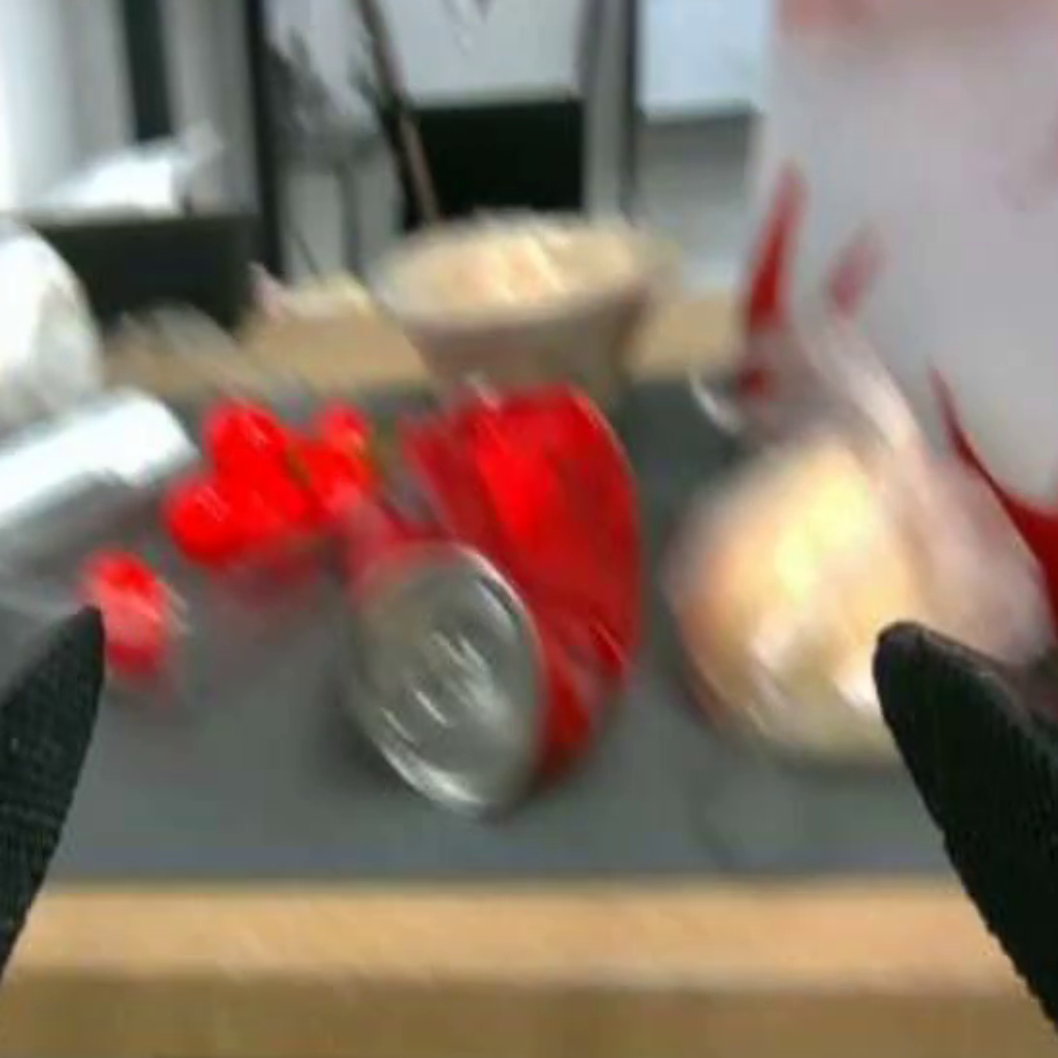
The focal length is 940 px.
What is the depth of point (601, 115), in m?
2.54
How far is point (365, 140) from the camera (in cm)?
226.2
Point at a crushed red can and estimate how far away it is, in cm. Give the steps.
Location: (502, 498)
Endpoints: (495, 396), (495, 809)
Size in pixels = 809 - 396 = 413 px
Physical size ≈ 11.8 cm
Distance = focal length · physical size / size in pixels = 940 · 11.8 / 413 = 26.9 cm
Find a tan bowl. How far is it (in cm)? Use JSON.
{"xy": [510, 320], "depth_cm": 38.8}
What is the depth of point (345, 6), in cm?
254.5
